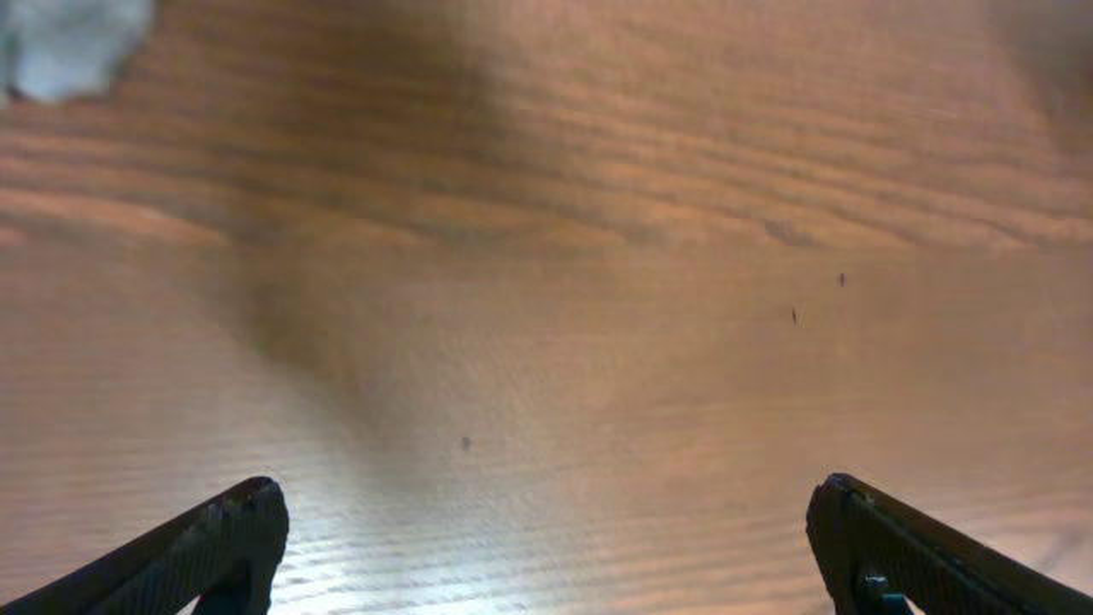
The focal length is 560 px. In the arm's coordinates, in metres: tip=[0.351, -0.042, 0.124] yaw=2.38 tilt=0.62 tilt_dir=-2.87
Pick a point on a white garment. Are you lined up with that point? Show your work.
White garment: at (70, 40)
Where the gripper would land if lowered straight down: (430, 412)
Gap right in the picture: about -0.122 m
Gap up in the picture: about 0.125 m
Picture right, in the arm's axes = (cos(yaw), sin(yaw)) = (cos(2.38), sin(2.38)) = (-0.724, 0.690)
Picture up, in the arm's axes = (-sin(yaw), cos(yaw)) = (-0.690, -0.724)
Move = gap right * picture right + gap up * picture up = -0.122 * (-0.724, 0.690) + 0.125 * (-0.690, -0.724) = (0.002, -0.175) m
Goal = tip + move = (0.351, -0.042) + (0.002, -0.175) = (0.353, -0.217) m
Distance to move = sqrt(0.002^2 + (-0.175)^2) = 0.175 m
Lined up (within 0.02 m)? 0.175 >= 0.02, so no
